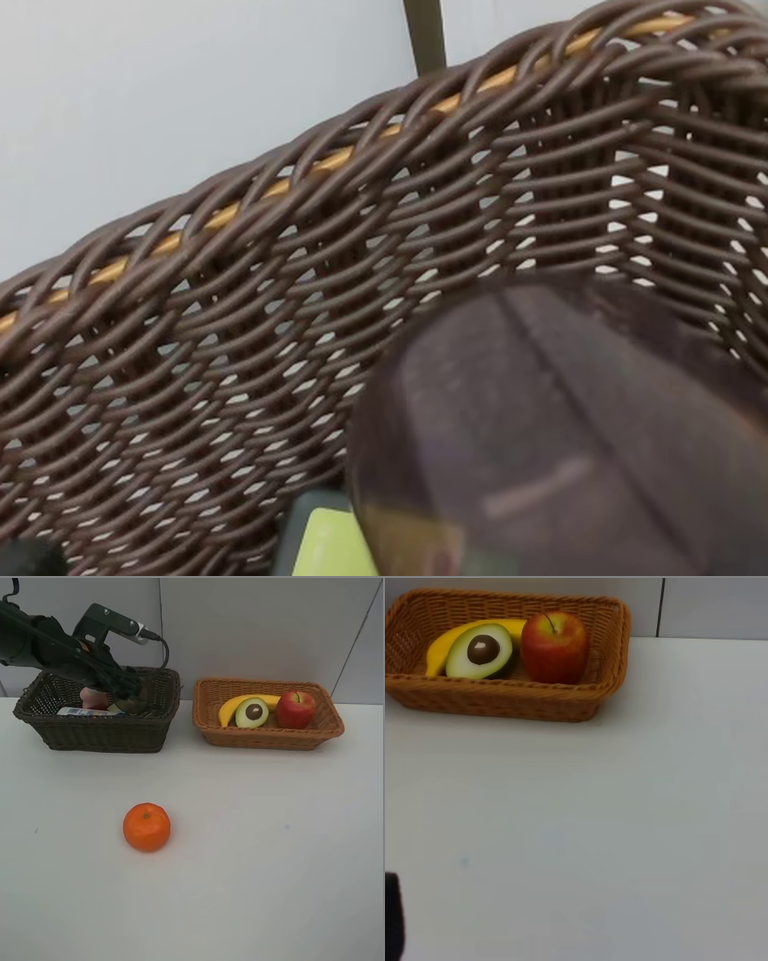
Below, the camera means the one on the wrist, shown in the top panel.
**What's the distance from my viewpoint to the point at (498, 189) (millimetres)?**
~199 millimetres

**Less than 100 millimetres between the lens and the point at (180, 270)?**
no

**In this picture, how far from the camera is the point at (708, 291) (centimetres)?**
~21.8 centimetres

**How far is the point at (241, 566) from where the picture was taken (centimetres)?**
~22.7 centimetres

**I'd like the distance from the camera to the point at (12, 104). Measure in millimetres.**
~220 millimetres

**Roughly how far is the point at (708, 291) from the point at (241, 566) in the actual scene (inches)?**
~4.7 inches

